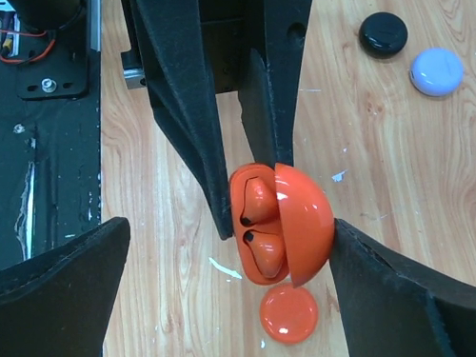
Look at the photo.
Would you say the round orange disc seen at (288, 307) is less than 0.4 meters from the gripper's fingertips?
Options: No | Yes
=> Yes
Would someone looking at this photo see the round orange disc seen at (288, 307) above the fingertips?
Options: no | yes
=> no
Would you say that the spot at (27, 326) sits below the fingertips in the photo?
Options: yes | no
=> yes
